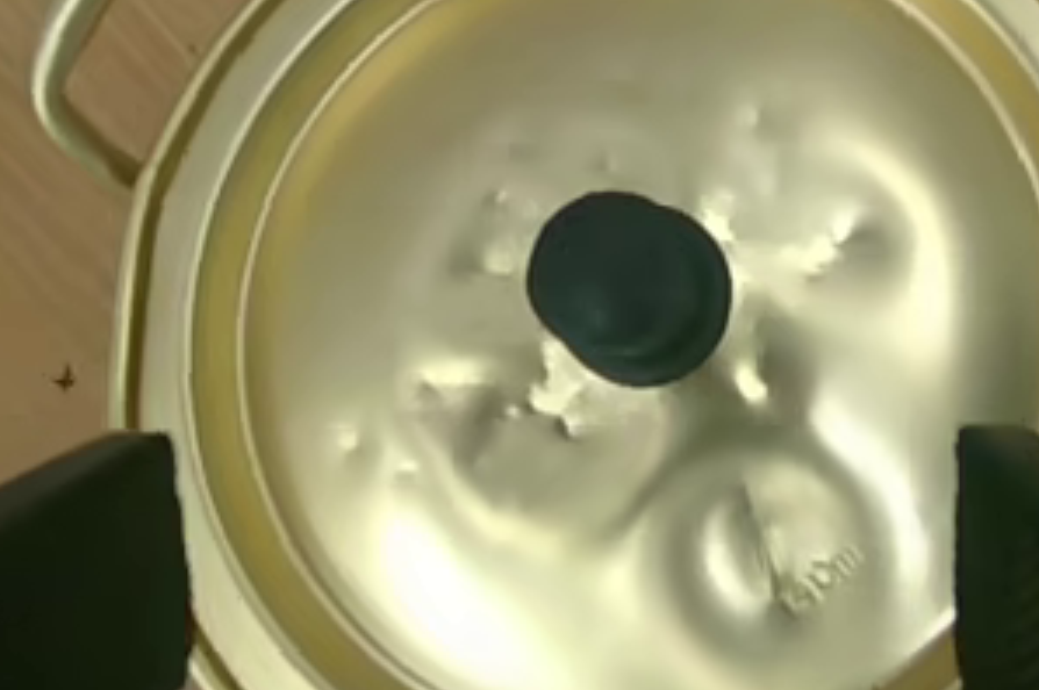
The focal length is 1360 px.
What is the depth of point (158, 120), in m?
0.310
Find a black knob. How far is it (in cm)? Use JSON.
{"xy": [629, 280], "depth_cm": 18.7}
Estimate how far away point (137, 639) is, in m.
0.107
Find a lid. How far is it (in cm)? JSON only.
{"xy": [611, 210], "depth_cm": 18.9}
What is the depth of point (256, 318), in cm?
22.2
